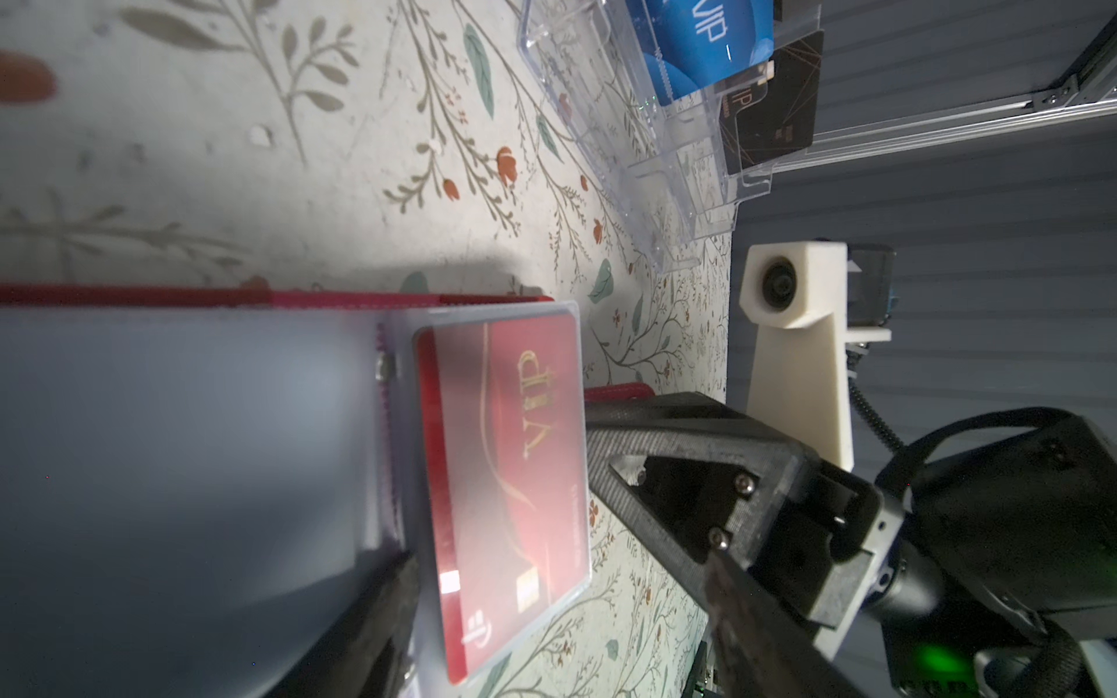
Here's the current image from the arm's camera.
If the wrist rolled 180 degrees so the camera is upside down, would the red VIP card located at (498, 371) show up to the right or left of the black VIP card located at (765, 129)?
right
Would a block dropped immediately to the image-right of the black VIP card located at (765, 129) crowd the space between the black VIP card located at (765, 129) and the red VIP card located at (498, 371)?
no
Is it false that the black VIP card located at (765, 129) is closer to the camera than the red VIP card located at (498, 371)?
yes
